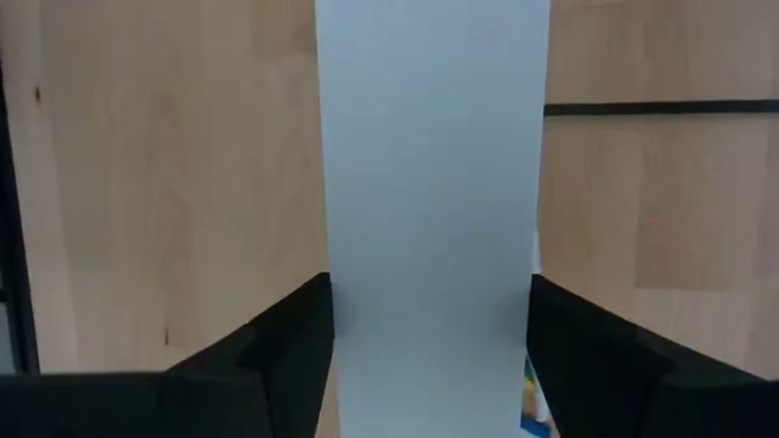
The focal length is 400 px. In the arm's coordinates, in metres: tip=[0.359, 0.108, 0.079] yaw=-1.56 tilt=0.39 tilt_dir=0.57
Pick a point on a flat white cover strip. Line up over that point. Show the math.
Flat white cover strip: pixel (429, 183)
Where the gripper would land: (429, 287)
Offset right in the picture ≈ 0.001 m
Offset up in the picture ≈ 0.028 m
Picture right, in the arm's axes = (cos(yaw), sin(yaw)) = (cos(-1.56), sin(-1.56)) = (0.011, -1.000)
Picture up, in the arm's axes = (-sin(yaw), cos(yaw)) = (1.000, 0.011)
Move = offset right * picture right + offset up * picture up = 0.001 * (0.011, -1.000) + 0.028 * (1.000, 0.011) = (0.028, -0.001) m
New position = tip + move = (0.359, 0.108) + (0.028, -0.001) = (0.387, 0.107) m
Length of the move = sqrt(0.028^2 + (-0.001)^2) = 0.028 m
Lined up to begin with (within 0.02 m)? 0.028 >= 0.02, so no
